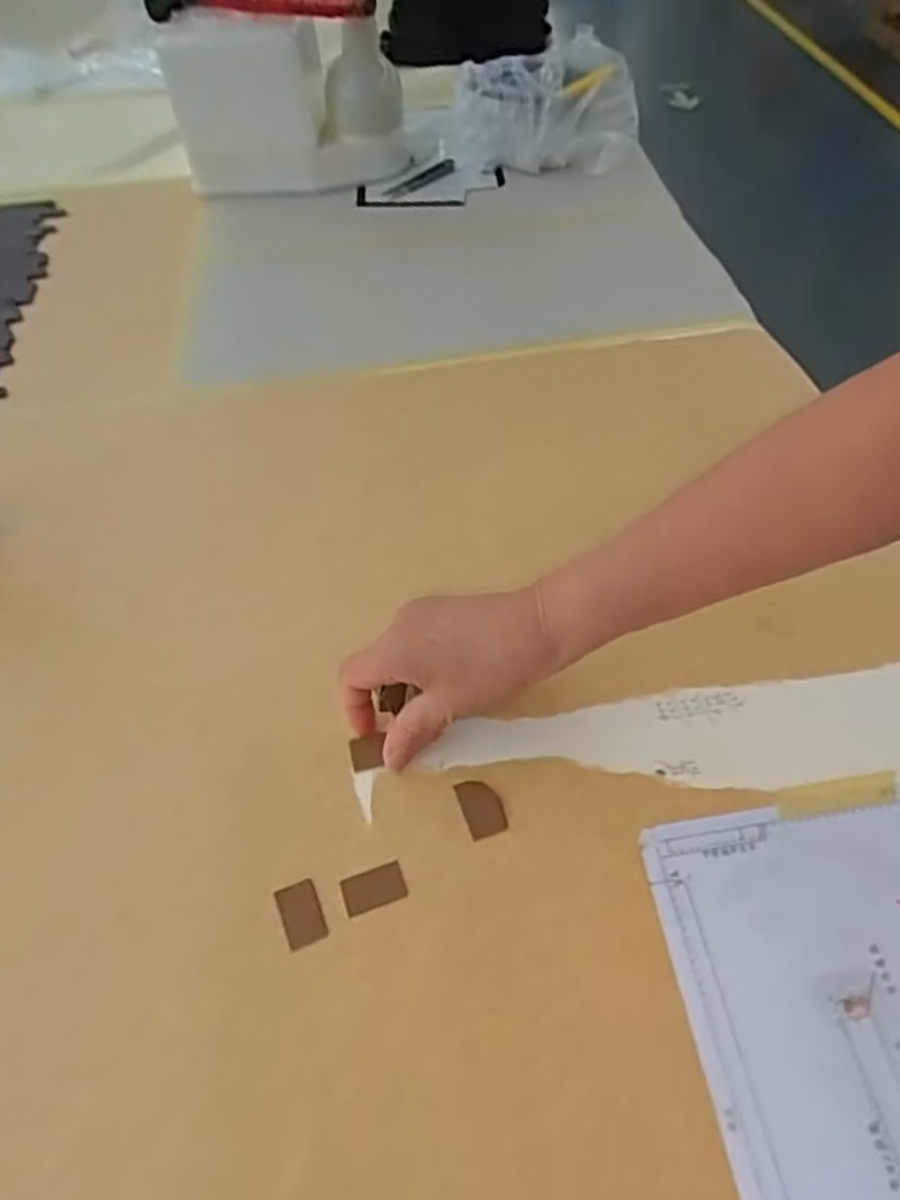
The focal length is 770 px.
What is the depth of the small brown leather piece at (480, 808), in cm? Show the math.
Endpoints: (467, 781), (488, 838)
Real span ≈ 3.4 cm
Span in pixels = sqrt((488 - 467)^2 + (838 - 781)^2) = 61 px
Distance = focal length * real span / span in pixels = 770 * 3.4 / 61 = 42.9 cm
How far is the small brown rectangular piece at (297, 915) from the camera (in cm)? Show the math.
Endpoints: (291, 884), (311, 945)
Real span ≈ 3.4 cm
Span in pixels = sqrt((311 - 291)^2 + (945 - 884)^2) = 64 px
Distance = focal length * real span / span in pixels = 770 * 3.4 / 64 = 40.9 cm
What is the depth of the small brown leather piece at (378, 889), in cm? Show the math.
Endpoints: (343, 900), (404, 877)
Real span ≈ 3.5 cm
Span in pixels = sqrt((404 - 343)^2 + (900 - 877)^2) = 65 px
Distance = focal length * real span / span in pixels = 770 * 3.5 / 65 = 41.5 cm
